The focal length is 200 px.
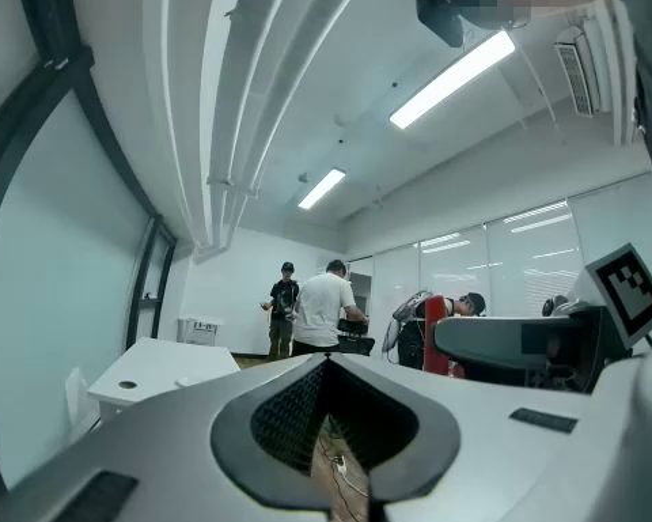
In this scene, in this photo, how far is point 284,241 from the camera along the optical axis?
14.279 ft

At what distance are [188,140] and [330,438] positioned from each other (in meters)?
2.687

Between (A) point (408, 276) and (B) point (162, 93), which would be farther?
(A) point (408, 276)

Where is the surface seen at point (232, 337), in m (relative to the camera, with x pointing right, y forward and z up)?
(-1.748, 3.558, -1.453)

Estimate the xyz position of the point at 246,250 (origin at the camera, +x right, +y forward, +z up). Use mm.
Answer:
(-1573, 3915, 200)

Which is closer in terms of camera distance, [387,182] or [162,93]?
[162,93]

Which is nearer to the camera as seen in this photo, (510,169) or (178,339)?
(510,169)

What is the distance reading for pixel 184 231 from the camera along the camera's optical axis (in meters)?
2.117

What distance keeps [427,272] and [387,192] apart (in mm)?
1738

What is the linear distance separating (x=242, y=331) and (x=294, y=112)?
3682 millimetres

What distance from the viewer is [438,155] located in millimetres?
2677

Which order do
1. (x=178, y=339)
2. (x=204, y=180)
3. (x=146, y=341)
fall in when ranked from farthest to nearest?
1. (x=178, y=339)
2. (x=204, y=180)
3. (x=146, y=341)

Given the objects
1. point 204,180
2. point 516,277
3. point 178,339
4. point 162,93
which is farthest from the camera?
point 178,339

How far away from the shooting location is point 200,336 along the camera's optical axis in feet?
9.996

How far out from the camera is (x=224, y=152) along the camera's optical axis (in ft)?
3.728

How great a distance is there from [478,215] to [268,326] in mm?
4074

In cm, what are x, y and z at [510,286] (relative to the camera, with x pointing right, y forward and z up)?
(220.1, 197.4, -31.0)

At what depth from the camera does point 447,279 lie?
107.81 inches

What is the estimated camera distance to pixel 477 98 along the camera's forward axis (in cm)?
164.4

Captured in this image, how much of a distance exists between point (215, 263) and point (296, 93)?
3.104 meters

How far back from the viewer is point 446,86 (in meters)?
1.227

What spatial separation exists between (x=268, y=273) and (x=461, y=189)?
3.747m

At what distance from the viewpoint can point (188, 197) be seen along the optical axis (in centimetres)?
174.5
